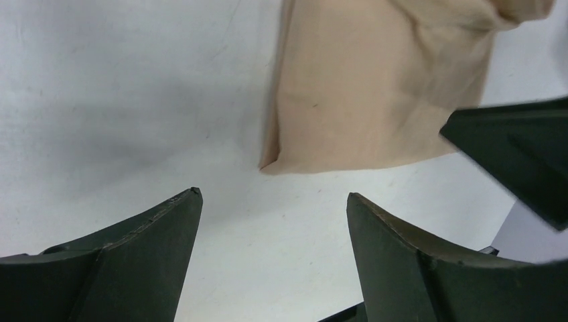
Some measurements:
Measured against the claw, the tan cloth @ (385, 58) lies right.
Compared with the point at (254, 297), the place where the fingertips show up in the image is higher.
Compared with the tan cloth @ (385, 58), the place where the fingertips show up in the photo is lower.
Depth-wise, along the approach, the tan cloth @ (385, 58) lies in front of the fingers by 0.134 meters.
